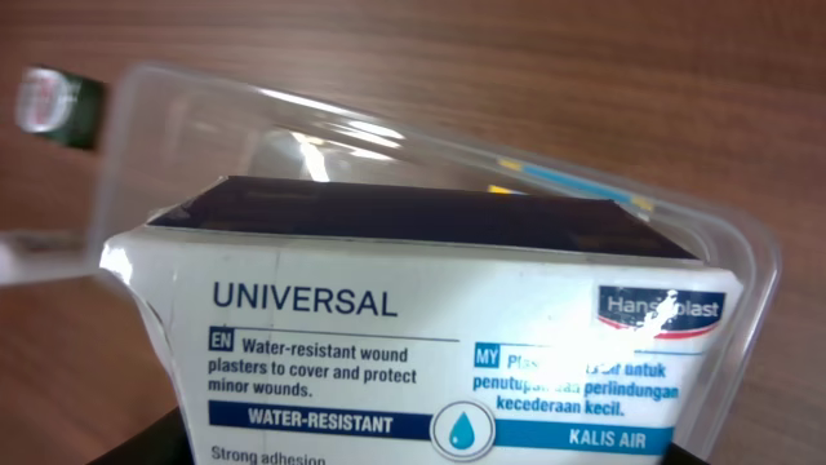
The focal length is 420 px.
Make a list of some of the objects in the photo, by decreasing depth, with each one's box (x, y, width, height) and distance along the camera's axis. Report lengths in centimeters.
1. small green bottle: [17, 67, 88, 83], 36.4 cm
2. clear plastic container: [88, 63, 693, 394], 35.4 cm

